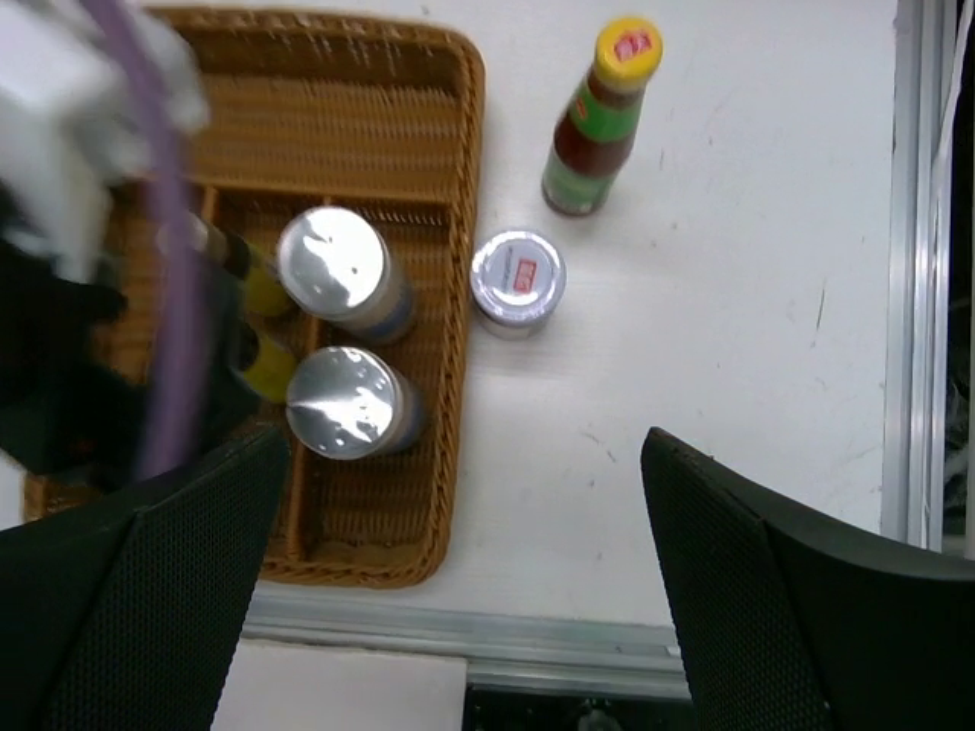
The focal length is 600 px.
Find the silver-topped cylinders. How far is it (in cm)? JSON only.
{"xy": [354, 404], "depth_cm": 31.0}
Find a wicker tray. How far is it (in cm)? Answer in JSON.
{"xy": [366, 122], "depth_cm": 47.5}
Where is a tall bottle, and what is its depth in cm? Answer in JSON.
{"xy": [597, 130], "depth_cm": 34.4}
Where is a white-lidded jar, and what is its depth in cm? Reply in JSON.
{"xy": [518, 282], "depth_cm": 37.9}
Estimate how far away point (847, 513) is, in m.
0.46
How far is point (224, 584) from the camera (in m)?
0.12
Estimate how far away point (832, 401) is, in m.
0.47
